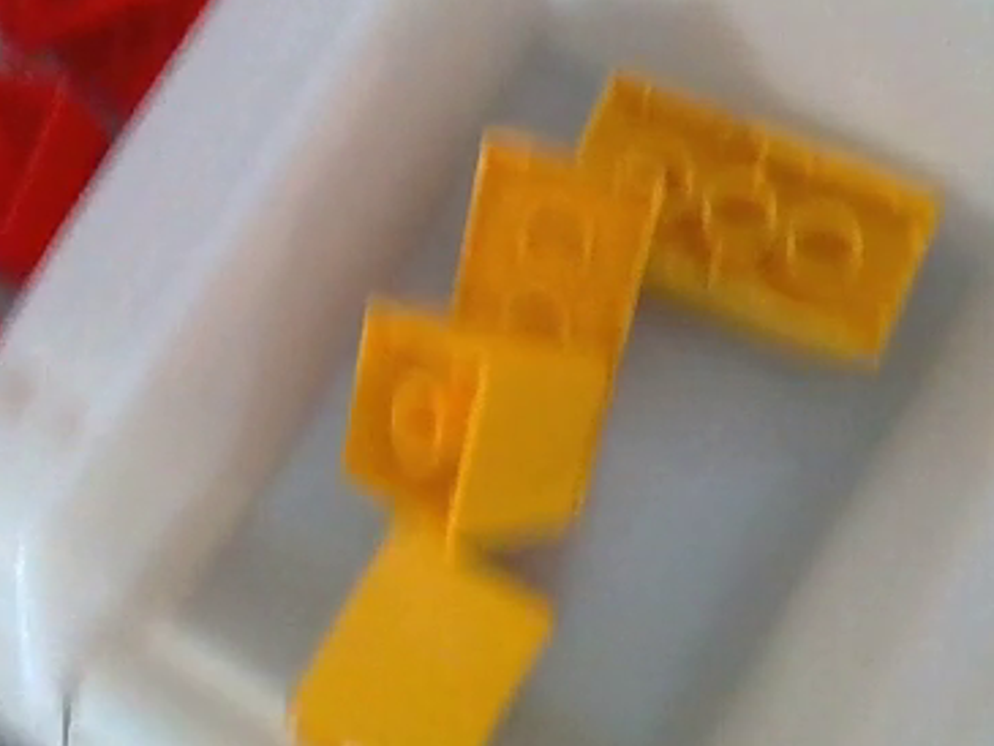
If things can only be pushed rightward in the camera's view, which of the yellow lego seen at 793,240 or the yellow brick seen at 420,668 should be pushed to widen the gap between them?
The yellow lego
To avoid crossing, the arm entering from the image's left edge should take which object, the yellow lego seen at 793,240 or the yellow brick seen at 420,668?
The yellow brick
